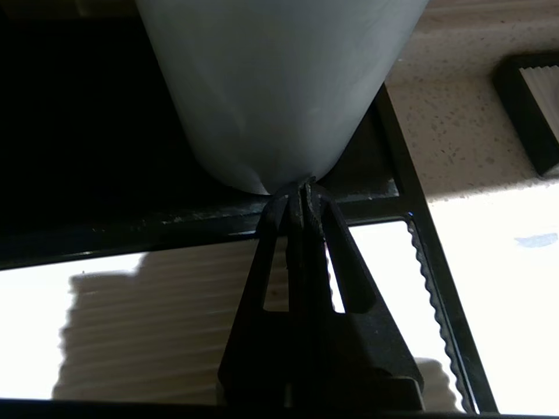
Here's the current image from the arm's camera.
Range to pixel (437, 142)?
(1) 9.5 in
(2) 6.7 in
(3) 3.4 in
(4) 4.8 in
1
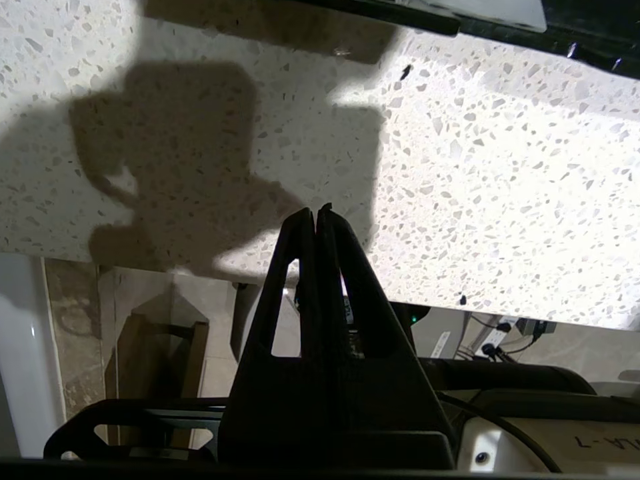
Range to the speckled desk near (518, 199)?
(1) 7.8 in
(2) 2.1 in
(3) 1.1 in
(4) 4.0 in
1
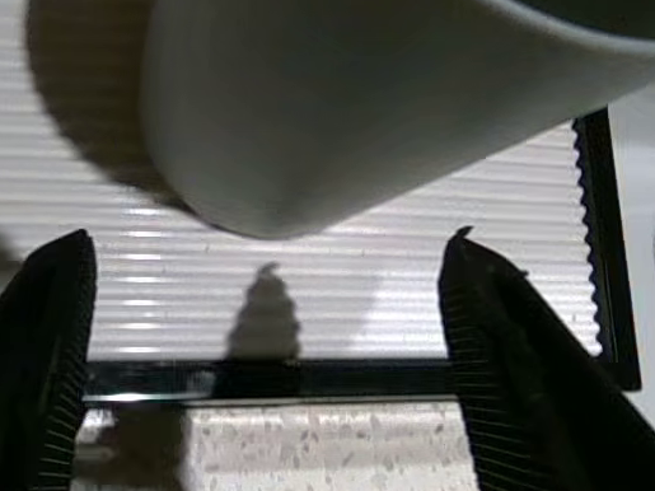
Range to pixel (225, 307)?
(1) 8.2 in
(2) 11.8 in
1
